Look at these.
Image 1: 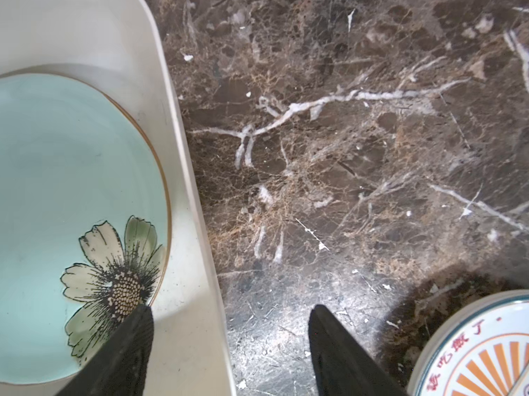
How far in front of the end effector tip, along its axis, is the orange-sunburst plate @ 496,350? approximately 1.5 in
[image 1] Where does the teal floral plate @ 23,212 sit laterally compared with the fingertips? 6.3 in to the left
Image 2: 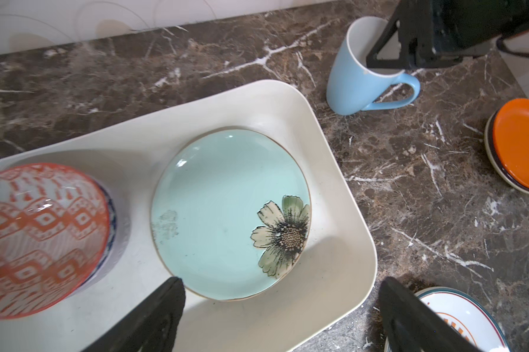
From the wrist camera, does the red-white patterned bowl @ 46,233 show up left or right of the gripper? left
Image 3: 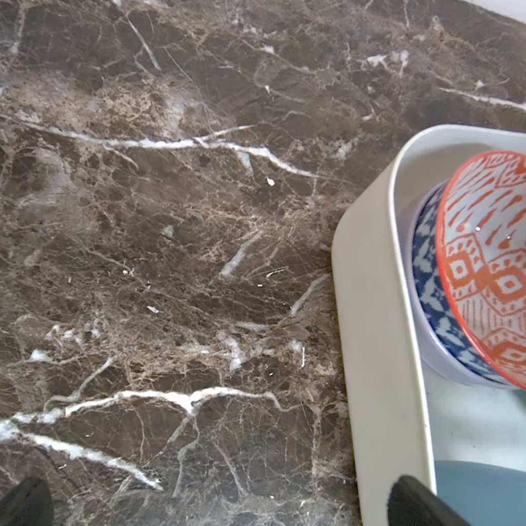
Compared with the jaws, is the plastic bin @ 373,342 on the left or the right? right
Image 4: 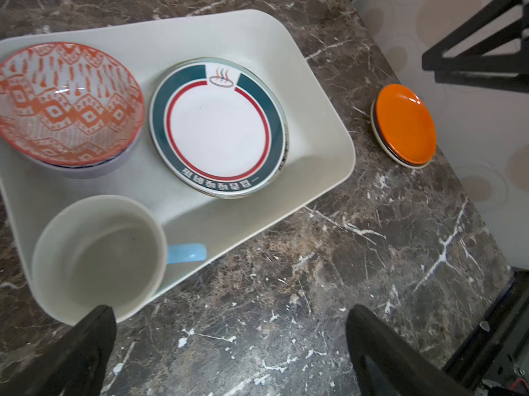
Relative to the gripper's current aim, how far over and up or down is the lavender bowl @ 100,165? 4.6 in to the left and 0.2 in up
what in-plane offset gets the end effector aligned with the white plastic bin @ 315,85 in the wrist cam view 4.8 in to the right and 2.3 in up
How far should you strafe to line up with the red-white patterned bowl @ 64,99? 6.7 in to the left
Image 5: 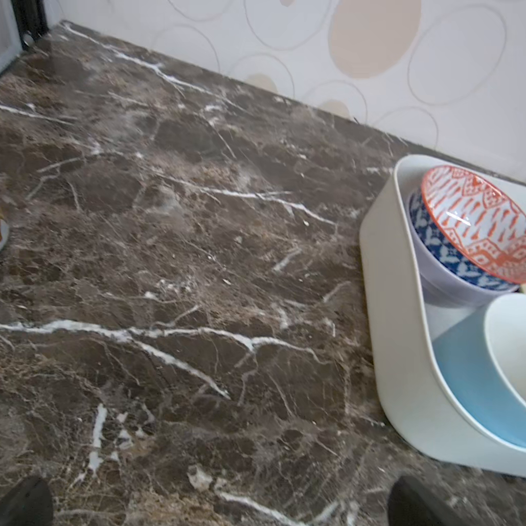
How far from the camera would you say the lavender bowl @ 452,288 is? approximately 11.0 in
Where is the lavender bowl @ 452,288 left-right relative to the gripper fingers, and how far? 7.6 in to the right
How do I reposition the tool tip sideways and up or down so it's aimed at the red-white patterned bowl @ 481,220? 10.1 in to the right and 0.2 in up
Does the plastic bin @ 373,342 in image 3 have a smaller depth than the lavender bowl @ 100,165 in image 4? yep
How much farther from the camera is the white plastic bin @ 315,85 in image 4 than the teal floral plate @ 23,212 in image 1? 5.6 in
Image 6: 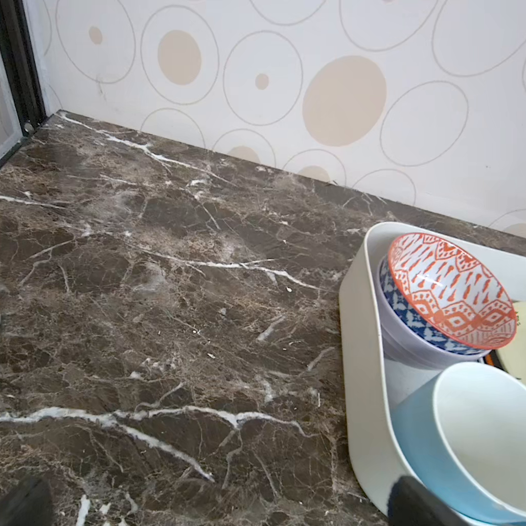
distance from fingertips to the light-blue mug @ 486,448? approximately 10.1 in
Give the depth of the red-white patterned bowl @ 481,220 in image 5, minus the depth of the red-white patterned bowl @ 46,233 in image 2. 5.8 in
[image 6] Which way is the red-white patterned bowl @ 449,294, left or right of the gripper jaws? right
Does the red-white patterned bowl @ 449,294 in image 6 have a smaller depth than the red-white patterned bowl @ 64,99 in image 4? nope
